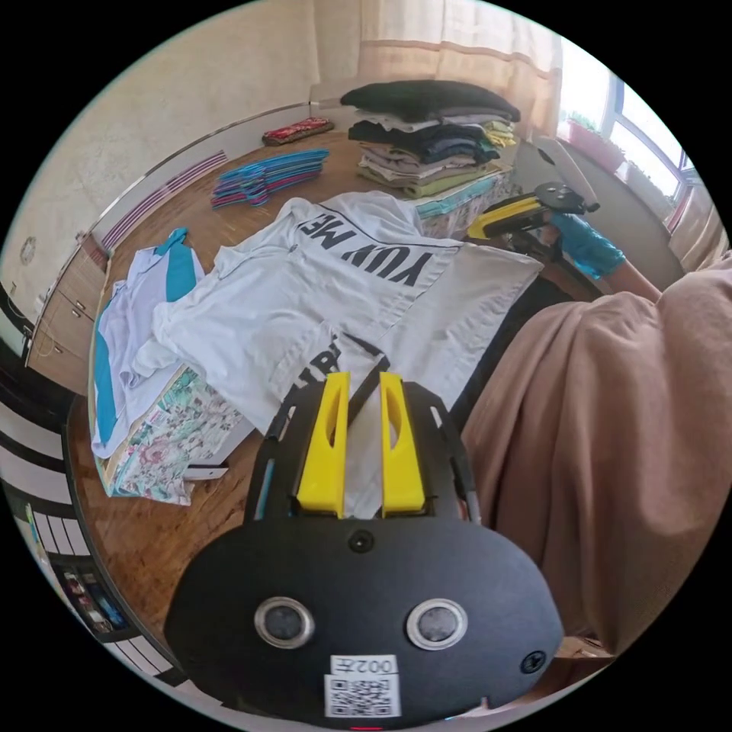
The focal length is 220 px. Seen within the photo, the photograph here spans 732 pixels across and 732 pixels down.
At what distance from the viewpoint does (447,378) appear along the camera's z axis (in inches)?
7.38

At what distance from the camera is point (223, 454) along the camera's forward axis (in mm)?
644

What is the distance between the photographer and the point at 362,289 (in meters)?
0.31

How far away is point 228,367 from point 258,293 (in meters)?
0.14

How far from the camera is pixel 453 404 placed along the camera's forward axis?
0.572 ft

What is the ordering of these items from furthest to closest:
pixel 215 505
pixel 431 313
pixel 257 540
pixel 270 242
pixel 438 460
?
pixel 215 505 > pixel 270 242 > pixel 431 313 > pixel 438 460 > pixel 257 540

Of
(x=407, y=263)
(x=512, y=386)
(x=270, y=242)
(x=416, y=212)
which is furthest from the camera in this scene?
(x=416, y=212)

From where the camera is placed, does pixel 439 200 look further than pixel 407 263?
Yes

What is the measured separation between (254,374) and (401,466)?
285mm

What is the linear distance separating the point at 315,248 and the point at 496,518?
47.4cm

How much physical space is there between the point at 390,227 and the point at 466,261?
0.766ft

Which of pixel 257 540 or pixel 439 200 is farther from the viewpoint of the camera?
pixel 439 200

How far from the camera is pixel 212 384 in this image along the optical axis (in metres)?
0.30

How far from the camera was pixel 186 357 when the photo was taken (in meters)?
0.29

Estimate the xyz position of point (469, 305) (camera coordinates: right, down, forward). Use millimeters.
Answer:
(118, -78, 231)

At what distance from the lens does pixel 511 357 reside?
0.578 feet

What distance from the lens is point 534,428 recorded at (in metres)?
0.12

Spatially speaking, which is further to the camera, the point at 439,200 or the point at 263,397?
the point at 439,200

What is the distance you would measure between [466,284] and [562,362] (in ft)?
0.54

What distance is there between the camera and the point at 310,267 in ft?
1.16

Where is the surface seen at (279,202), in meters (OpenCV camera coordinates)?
(-0.279, -0.524, 0.511)

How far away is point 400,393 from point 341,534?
0.07 metres

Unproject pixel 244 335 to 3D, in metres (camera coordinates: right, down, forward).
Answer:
(-0.208, -0.060, 0.320)
